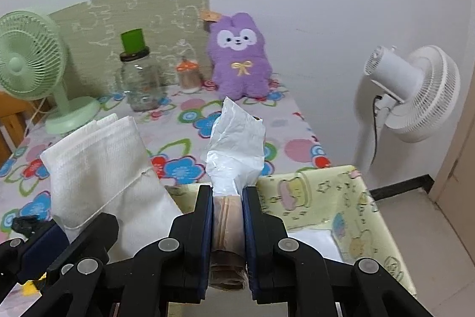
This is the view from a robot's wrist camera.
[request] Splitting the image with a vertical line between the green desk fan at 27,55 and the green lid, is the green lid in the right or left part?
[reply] Right.
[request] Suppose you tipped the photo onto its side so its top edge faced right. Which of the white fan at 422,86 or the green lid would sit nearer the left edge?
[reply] The white fan.
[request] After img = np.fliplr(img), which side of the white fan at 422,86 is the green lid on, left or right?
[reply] Right.
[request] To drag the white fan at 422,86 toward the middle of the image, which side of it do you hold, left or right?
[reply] Left.
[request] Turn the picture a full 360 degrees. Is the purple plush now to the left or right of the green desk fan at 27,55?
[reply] Right.
